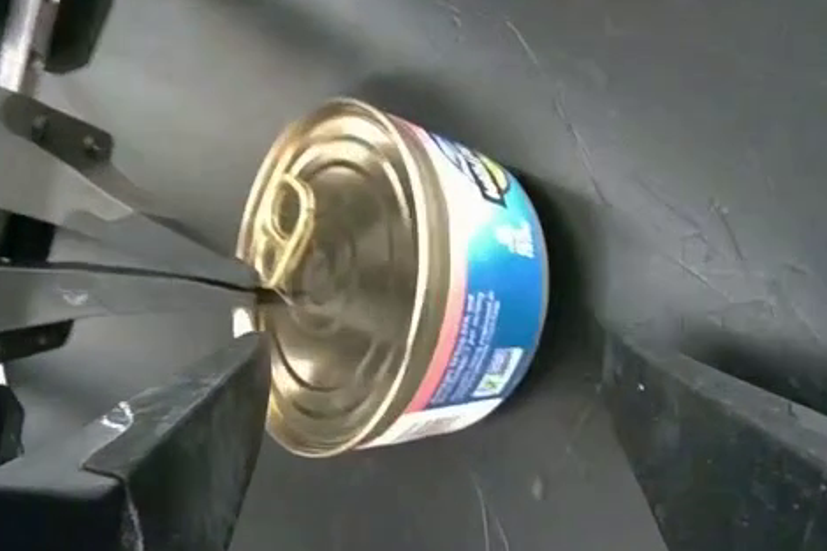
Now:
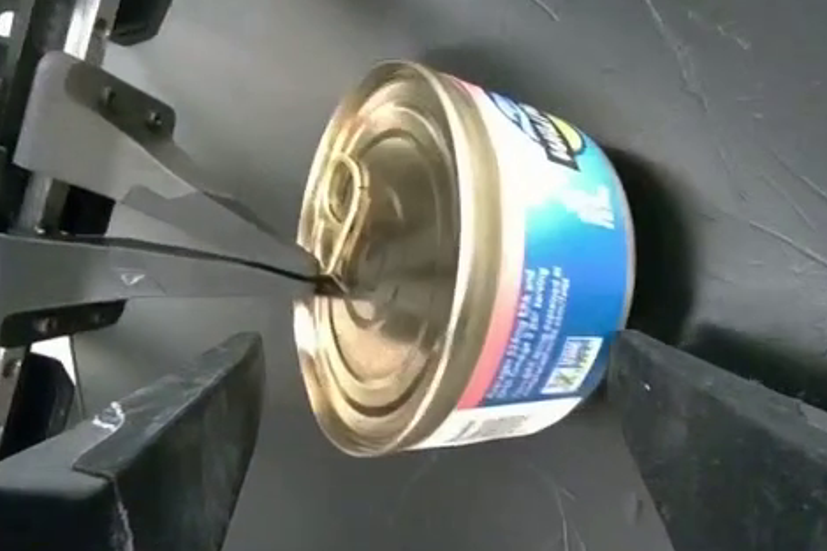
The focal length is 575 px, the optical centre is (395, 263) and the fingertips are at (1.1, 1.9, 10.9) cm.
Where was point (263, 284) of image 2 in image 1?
[207, 298]
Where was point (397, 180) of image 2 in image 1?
[344, 204]
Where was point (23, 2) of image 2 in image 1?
out of view
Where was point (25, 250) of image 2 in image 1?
out of view
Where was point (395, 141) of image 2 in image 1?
[342, 170]
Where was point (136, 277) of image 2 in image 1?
[80, 297]
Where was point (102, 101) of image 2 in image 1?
[37, 130]
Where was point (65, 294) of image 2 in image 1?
[9, 319]
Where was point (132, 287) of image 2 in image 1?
[78, 308]
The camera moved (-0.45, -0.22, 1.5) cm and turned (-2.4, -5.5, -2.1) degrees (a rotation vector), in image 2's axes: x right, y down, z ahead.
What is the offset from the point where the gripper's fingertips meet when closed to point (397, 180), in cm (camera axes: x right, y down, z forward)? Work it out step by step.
In image 1: (344, 204)
Lens distortion: small
Without the rotation = (344, 204) rotated by (2.4, 5.5, 2.1) degrees = (402, 179)
Disparity in x = 402 - 397 = 5 px, too small to triangulate
Depth by eye ≈ 13.2 cm
Right of the camera = (x - centre x) * depth / focal length = (397 - 395) * 13.2 / 575 = 0.0 cm
Down from the camera = (y - centre y) * depth / focal length = (180 - 263) * 13.2 / 575 = -1.9 cm
Offset = (right, down, depth) - fingertips = (0.0, -1.9, 13.2) - (1.1, 1.9, 10.9) = (-1.1, -3.8, 2.3) cm
Between the fingers? no
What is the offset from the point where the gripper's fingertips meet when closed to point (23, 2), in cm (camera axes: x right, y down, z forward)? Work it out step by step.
In image 1: out of view, so can't triangulate
Depth by eye ≈ 15.1 cm
Right of the camera ≈ -9.9 cm
Down from the camera ≈ -7.0 cm
Offset = (right, down, depth) - fingertips = (-9.9, -7.0, 15.1) - (1.1, 1.9, 10.9) = (-11.0, -8.9, 4.2) cm
Between the fingers? no
